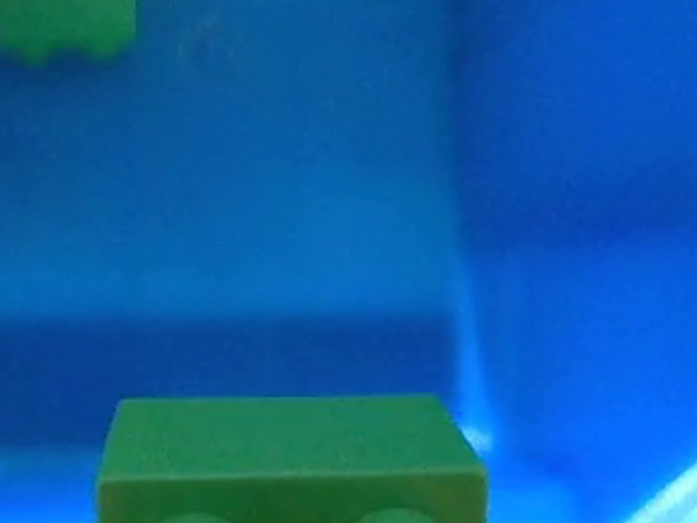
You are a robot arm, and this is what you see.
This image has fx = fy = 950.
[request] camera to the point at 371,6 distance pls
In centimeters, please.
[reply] about 24.4 centimetres
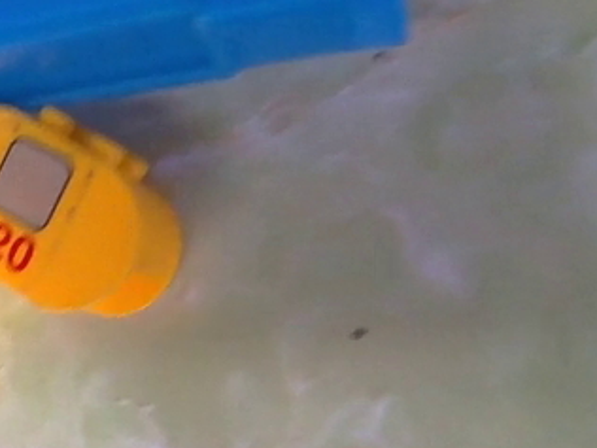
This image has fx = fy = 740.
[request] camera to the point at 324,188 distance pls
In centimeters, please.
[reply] about 19.5 centimetres
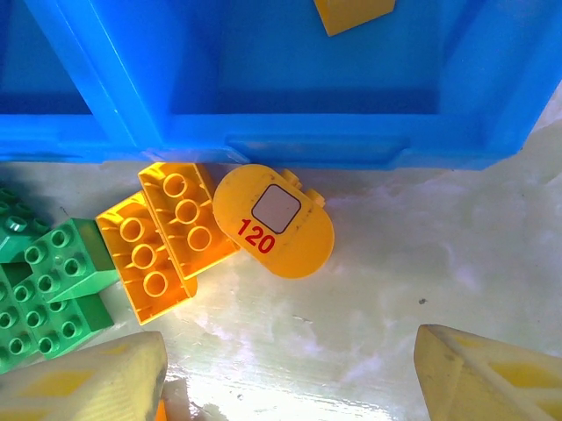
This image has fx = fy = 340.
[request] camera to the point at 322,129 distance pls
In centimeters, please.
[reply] about 13.7 centimetres
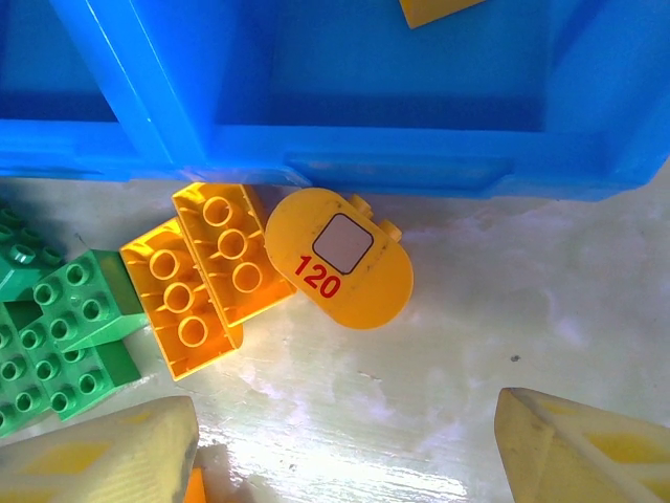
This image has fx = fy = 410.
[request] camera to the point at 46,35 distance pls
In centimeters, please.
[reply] about 21.7 centimetres
